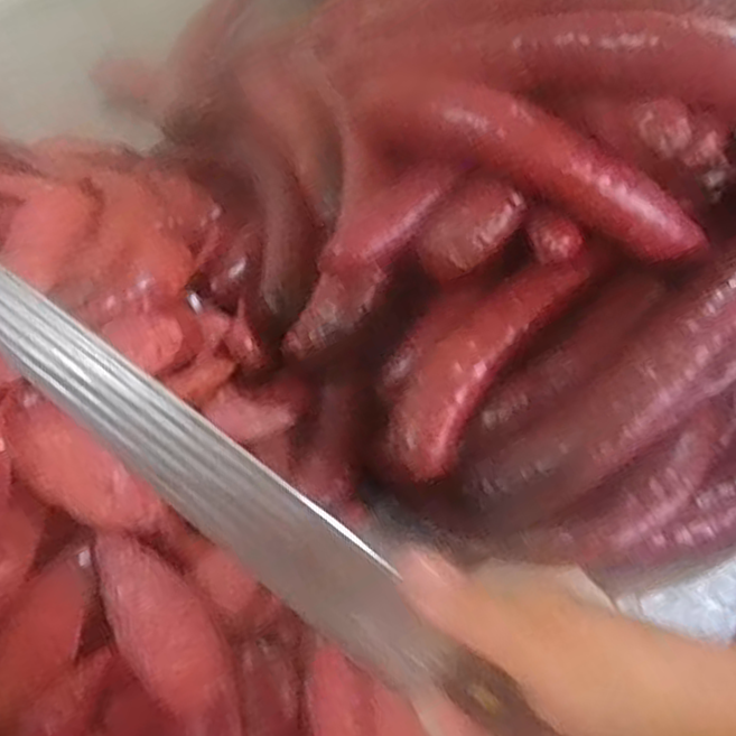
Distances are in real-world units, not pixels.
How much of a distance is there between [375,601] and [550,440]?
17.3 centimetres

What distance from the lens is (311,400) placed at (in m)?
0.52

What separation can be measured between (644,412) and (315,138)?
297 mm

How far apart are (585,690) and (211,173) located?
54.4 cm

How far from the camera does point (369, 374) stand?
52.3 centimetres

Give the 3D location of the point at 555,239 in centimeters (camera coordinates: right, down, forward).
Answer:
(10.7, -7.4, 47.7)

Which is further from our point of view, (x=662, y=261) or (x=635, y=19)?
(x=662, y=261)

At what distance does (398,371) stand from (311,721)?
193 millimetres

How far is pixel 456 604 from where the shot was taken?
11.16 inches

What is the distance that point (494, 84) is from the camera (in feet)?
1.51

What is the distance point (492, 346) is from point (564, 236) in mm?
79

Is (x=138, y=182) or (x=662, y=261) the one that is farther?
(x=138, y=182)

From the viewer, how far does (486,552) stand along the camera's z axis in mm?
481

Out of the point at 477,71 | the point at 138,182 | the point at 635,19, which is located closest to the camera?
the point at 635,19

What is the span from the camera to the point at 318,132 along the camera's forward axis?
580 mm

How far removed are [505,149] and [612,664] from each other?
11.15 inches

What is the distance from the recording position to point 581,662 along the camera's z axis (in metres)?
0.26

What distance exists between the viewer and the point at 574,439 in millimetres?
436

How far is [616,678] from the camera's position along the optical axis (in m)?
0.26

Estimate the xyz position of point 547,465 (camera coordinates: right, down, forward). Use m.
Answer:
(0.094, 0.050, 0.437)

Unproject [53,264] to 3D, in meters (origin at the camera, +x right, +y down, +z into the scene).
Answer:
(-0.183, -0.060, 0.480)

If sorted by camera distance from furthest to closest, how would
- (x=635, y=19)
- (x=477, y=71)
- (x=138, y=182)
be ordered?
(x=138, y=182) > (x=477, y=71) > (x=635, y=19)
